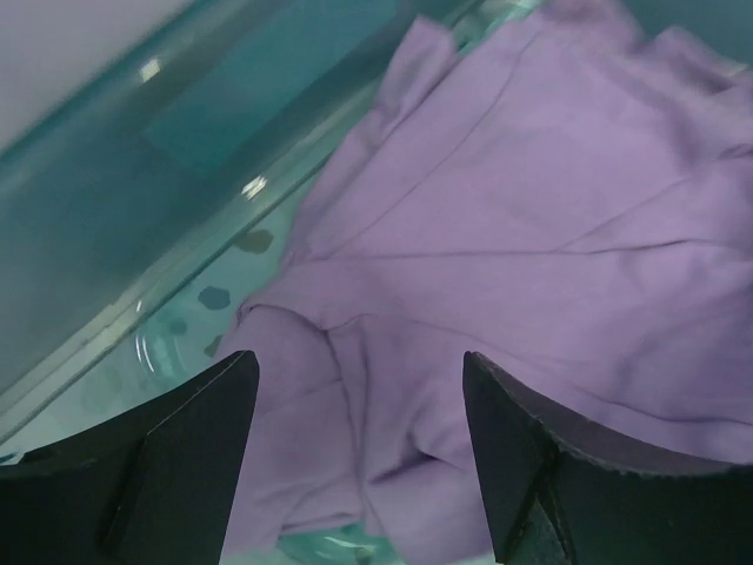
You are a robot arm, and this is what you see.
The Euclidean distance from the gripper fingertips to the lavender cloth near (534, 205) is 0.139 m.
